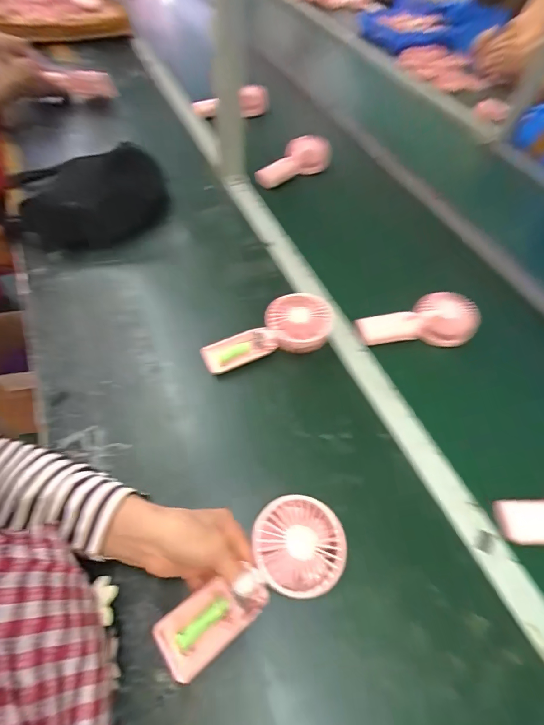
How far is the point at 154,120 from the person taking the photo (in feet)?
2.780

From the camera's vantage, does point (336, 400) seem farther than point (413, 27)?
No

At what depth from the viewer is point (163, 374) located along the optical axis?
1.605 ft

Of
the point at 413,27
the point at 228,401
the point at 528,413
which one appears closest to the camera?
the point at 228,401

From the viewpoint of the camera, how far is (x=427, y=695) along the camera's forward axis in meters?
0.324

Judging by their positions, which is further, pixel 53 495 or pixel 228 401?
pixel 228 401

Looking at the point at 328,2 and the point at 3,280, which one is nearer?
the point at 3,280

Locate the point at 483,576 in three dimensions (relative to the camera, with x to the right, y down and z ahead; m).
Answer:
(0.230, 0.233, 0.381)

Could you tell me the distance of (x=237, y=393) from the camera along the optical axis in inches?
18.99

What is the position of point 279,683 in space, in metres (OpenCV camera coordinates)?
(0.007, 0.292, 0.324)

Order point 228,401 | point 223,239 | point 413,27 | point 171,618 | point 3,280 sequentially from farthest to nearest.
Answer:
1. point 413,27
2. point 3,280
3. point 223,239
4. point 228,401
5. point 171,618

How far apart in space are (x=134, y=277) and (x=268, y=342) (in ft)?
0.854

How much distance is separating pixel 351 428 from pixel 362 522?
0.113 m

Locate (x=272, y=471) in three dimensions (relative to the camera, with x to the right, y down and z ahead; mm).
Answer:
(1, 133, 435)

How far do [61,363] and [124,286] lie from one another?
0.525 ft

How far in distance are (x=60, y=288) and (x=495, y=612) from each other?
27.66 inches

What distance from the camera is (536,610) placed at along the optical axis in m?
0.366

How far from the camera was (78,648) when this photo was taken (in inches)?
10.19

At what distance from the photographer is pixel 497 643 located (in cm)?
35.0

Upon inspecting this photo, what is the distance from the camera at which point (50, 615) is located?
247 millimetres

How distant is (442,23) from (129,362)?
178.0 centimetres

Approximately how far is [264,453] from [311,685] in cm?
22.3

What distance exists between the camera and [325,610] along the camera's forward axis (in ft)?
1.168
